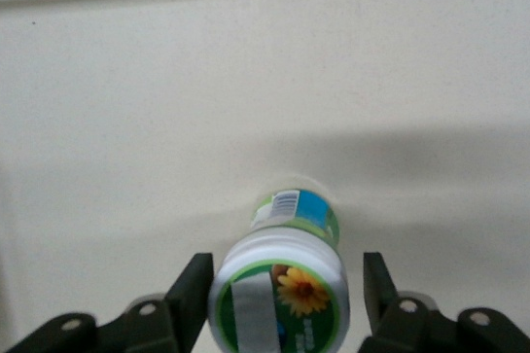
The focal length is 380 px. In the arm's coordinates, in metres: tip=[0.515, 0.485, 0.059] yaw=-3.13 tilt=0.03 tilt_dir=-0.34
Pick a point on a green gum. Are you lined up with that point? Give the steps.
Green gum: at (285, 295)
Spot straight below the gripper: (289, 264)
Gap right in the picture ≈ 0.000 m
Gap up in the picture ≈ -0.004 m
Picture right, in the arm's axes = (cos(yaw), sin(yaw)) = (cos(-3.13), sin(-3.13)) = (-1.000, -0.012)
Picture up, in the arm's axes = (-sin(yaw), cos(yaw)) = (0.012, -1.000)
Move = gap right × picture right + gap up × picture up = 0.000 × (-1.000, -0.012) + (-0.004) × (0.012, -1.000) = (0.000, 0.004) m
New position = tip + move = (0.515, 0.485) + (0.000, 0.004) = (0.515, 0.489) m
Distance to move = √(0.000² + 0.004²) = 0.004 m
Lined up (within 0.02 m)? 0.004 < 0.02, so yes
